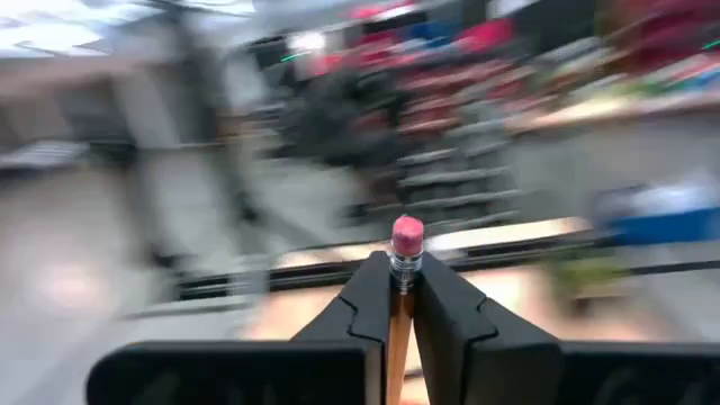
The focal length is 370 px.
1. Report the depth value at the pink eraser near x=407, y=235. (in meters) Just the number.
0.089
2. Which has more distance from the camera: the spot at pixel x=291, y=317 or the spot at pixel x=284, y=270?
spot at pixel x=284, y=270
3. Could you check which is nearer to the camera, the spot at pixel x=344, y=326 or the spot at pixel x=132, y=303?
spot at pixel x=344, y=326
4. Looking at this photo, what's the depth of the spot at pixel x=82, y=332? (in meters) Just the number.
2.286
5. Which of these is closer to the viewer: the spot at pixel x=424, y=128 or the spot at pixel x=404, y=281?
spot at pixel x=404, y=281
